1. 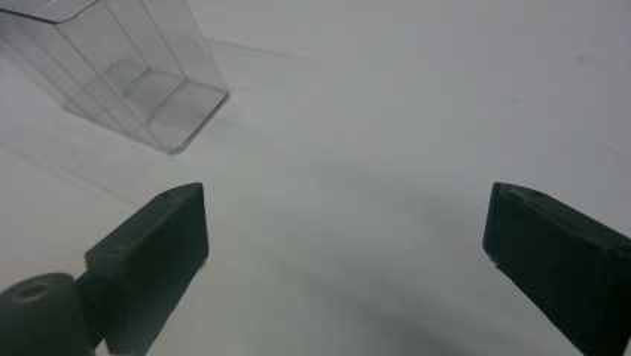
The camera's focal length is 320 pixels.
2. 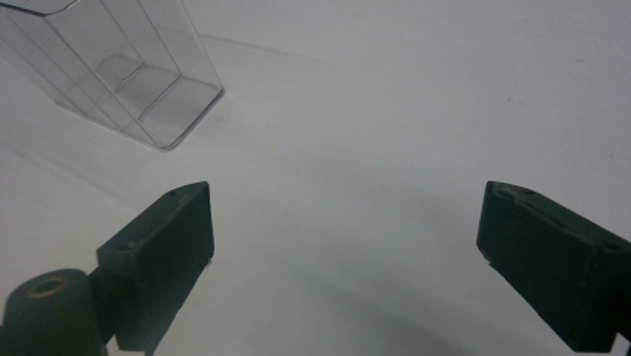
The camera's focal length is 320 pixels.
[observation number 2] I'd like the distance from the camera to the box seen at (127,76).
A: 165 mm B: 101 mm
A: 165 mm
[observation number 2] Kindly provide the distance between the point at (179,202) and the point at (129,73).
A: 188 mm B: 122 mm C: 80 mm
B: 122 mm
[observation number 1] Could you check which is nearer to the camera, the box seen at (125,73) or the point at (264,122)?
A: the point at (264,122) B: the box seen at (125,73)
B: the box seen at (125,73)
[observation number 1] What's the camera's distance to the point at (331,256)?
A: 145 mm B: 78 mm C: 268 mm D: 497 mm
A: 145 mm
